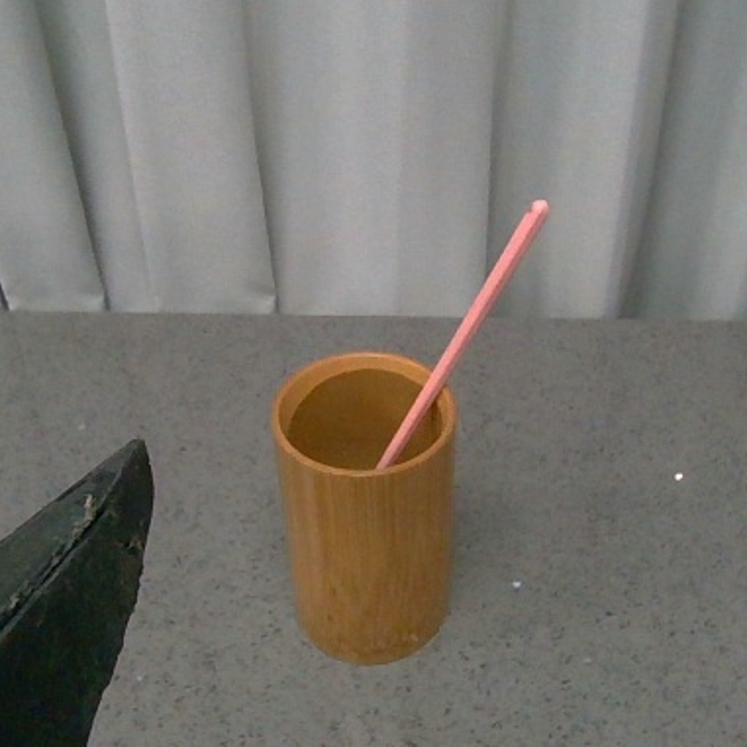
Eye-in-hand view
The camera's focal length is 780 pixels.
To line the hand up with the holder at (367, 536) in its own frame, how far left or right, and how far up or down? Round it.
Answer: Move 2 cm left and 19 cm down.
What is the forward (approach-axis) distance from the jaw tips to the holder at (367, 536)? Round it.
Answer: Around 16 cm to go.
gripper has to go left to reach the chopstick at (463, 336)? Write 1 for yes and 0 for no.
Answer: 0
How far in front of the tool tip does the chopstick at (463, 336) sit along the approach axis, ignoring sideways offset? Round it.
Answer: Something like 21 cm.
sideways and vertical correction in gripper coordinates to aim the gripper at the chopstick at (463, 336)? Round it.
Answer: Move 2 cm right and 12 cm down.
